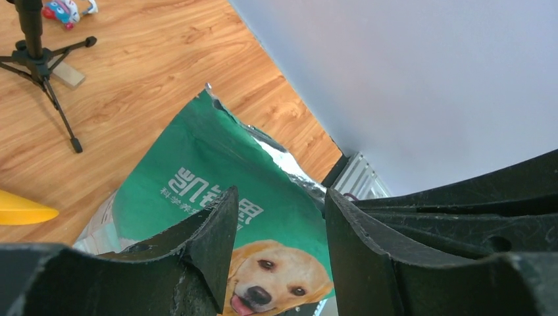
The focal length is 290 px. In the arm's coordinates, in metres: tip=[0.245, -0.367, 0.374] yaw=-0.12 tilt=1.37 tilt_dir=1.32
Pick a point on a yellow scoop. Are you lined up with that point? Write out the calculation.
Yellow scoop: at (22, 212)
Spot straight below the gripper: (146, 257)
Error right in the picture ≈ -0.148 m
Error up in the picture ≈ 0.032 m
Picture right, in the arm's axes = (cos(yaw), sin(yaw)) = (cos(-0.12), sin(-0.12)) = (0.993, -0.120)
Picture up, in the arm's axes = (-sin(yaw), cos(yaw)) = (0.120, 0.993)
Move = error right · picture right + error up · picture up = -0.148 · (0.993, -0.120) + 0.032 · (0.120, 0.993) = (-0.143, 0.050) m
New position = tip + move = (0.245, -0.367) + (-0.143, 0.050) = (0.102, -0.317) m
Length of the move = √((-0.143)² + 0.050²) = 0.151 m
Lined up (within 0.02 m)? 0.151 ≥ 0.02, so no
